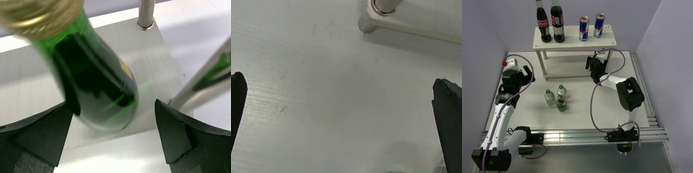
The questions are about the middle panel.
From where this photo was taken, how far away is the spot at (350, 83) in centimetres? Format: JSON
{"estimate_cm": 40.3}

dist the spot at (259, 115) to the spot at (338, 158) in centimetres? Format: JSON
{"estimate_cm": 10.1}

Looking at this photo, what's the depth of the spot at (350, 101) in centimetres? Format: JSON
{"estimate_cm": 39.9}

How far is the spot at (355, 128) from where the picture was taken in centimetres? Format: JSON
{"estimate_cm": 39.5}

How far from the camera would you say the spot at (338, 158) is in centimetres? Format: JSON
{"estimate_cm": 38.5}

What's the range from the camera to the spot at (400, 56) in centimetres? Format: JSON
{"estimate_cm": 42.4}

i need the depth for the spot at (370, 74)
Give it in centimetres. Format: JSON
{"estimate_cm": 41.0}

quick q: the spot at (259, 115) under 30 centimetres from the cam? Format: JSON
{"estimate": false}

